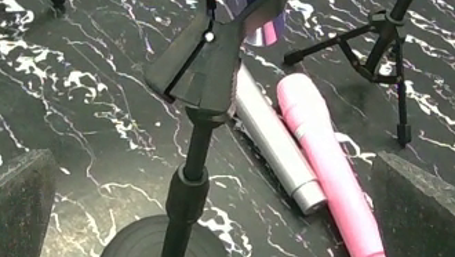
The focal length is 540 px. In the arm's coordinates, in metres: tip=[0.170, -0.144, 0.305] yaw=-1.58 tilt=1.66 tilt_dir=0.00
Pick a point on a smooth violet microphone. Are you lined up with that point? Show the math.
Smooth violet microphone: at (304, 107)
Spot straight below the gripper: below the picture
Offset right in the picture: about 0.136 m
Offset up in the picture: about 0.280 m
Picture right, in the arm's axes = (cos(yaw), sin(yaw)) = (cos(-1.58), sin(-1.58)) = (-0.009, -1.000)
Picture up, in the arm's axes = (-sin(yaw), cos(yaw)) = (1.000, -0.009)
Move = offset right * picture right + offset up * picture up = 0.136 * (-0.009, -1.000) + 0.280 * (1.000, -0.009) = (0.279, -0.139) m
Goal = tip + move = (0.170, -0.144) + (0.279, -0.139) = (0.449, -0.283) m
Length of the move = sqrt(0.279^2 + (-0.139)^2) = 0.312 m
Lined up (within 0.02 m)? 0.312 >= 0.02, so no
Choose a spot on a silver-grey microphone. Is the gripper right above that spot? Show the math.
Silver-grey microphone: at (258, 115)
Spot straight below the gripper: below the picture
Offset right in the picture: about 0.092 m
Offset up in the picture: about 0.269 m
Picture right, in the arm's axes = (cos(yaw), sin(yaw)) = (cos(-1.58), sin(-1.58)) = (-0.009, -1.000)
Picture up, in the arm's axes = (-sin(yaw), cos(yaw)) = (1.000, -0.009)
Move = offset right * picture right + offset up * picture up = 0.092 * (-0.009, -1.000) + 0.269 * (1.000, -0.009) = (0.268, -0.094) m
Goal = tip + move = (0.170, -0.144) + (0.268, -0.094) = (0.438, -0.238) m
Length of the move = sqrt(0.268^2 + (-0.094)^2) = 0.284 m
Lined up (within 0.02 m)? 0.284 >= 0.02, so no
